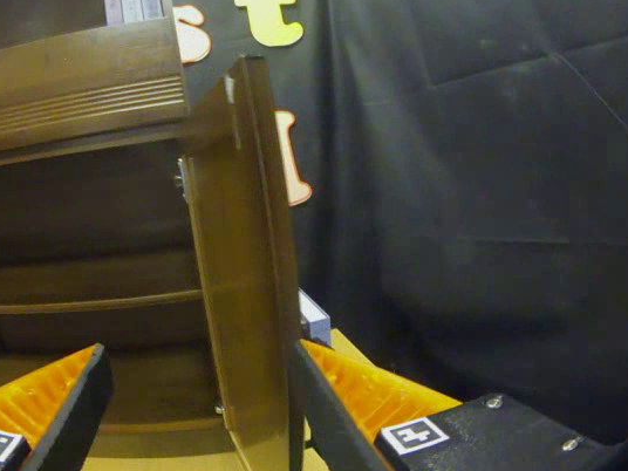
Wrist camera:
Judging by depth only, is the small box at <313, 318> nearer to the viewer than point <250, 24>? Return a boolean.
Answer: True
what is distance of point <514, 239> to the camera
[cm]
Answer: Approx. 63.6 centimetres.
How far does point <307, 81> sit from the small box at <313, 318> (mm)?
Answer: Approx. 820 millimetres.
